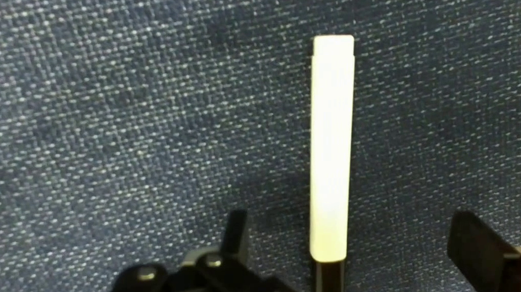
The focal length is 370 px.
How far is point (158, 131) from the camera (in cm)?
16.8
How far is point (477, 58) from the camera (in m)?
0.18
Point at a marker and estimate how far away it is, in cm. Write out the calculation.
Position in the image: (331, 151)
Edge pixels: (310, 170), (350, 171)
Size in the image = sqrt((350 - 310)^2 + (171 - 170)^2) = 40 px
Actual size ≈ 1.9 cm
Distance from the camera = focal length * actual size / size in the image = 370 * 1.9 / 40 = 17.6 cm
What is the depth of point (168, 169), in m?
0.17
